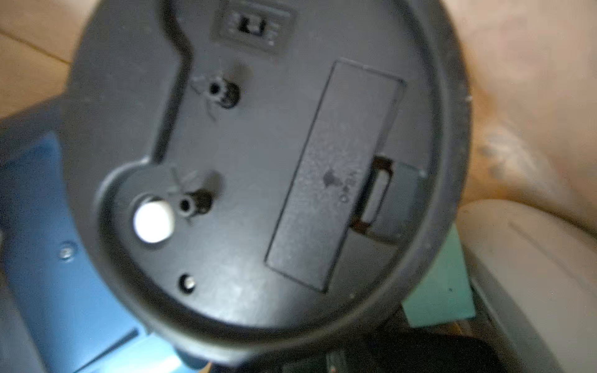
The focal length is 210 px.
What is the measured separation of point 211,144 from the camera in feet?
0.203

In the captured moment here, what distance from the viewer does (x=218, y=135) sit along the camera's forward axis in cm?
6.2

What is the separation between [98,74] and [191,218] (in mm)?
51

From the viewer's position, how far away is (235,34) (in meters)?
0.061

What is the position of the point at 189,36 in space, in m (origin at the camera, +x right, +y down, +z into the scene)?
(-0.033, -0.041, 0.062)

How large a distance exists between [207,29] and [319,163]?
0.163 feet

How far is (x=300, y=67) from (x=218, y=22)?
2.8 centimetres

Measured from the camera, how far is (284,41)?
5.8 centimetres

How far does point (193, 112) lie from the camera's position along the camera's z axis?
0.063 m

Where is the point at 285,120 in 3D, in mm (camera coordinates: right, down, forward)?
(-4, -16, 57)

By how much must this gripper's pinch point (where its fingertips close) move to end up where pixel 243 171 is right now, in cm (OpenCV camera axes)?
(-1.6, -5.4, -3.7)

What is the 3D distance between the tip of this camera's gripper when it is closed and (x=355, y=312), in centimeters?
4.6

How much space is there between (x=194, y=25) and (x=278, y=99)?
3.4 cm

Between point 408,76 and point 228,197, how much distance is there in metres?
0.056

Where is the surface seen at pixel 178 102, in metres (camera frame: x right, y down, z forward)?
(-0.036, -0.023, 0.063)

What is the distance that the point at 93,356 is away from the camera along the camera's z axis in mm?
84

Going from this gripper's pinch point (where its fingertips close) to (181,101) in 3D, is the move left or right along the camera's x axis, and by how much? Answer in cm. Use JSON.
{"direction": "left", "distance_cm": 3.6}

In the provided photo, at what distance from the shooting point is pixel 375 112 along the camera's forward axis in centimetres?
5.5

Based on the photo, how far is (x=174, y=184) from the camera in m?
0.059

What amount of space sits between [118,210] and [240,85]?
49 mm

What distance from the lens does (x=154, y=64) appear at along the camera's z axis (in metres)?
0.061
